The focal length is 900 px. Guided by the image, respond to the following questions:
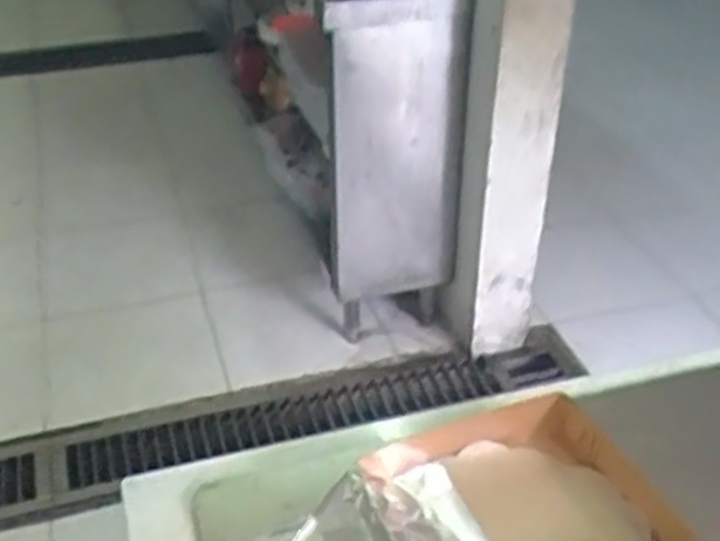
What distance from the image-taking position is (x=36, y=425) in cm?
200.9

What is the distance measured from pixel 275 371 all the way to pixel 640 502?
133.1 cm

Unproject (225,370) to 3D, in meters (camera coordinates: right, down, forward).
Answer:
(-0.311, 0.231, 2.085)

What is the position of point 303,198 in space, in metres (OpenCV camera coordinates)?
(-0.141, -0.181, 2.269)

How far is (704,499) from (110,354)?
1.64 m

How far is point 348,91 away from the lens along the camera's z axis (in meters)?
1.78

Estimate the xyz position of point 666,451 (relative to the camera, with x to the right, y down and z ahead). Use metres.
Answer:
(0.301, 0.177, 0.887)

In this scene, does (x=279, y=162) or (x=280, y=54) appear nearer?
(x=280, y=54)

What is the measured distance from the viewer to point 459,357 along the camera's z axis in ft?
7.09

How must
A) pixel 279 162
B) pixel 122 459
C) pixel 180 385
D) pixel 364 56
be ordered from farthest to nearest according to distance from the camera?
1. pixel 279 162
2. pixel 180 385
3. pixel 122 459
4. pixel 364 56

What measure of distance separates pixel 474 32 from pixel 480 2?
5.6 centimetres

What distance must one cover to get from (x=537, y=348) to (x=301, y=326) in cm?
58.3

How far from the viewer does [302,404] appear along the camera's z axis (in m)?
2.00

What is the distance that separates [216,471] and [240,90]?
187.7 centimetres

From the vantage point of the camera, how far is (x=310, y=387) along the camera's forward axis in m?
2.04

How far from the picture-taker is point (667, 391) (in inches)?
37.24

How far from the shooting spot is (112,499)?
1783 mm

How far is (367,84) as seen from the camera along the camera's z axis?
1.73 metres

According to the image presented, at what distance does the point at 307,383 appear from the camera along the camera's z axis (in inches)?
80.57

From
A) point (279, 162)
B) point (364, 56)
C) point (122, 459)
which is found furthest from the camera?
point (279, 162)

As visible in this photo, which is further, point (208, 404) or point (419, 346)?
point (419, 346)

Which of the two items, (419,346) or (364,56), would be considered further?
(419,346)

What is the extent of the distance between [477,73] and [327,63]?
0.28 m
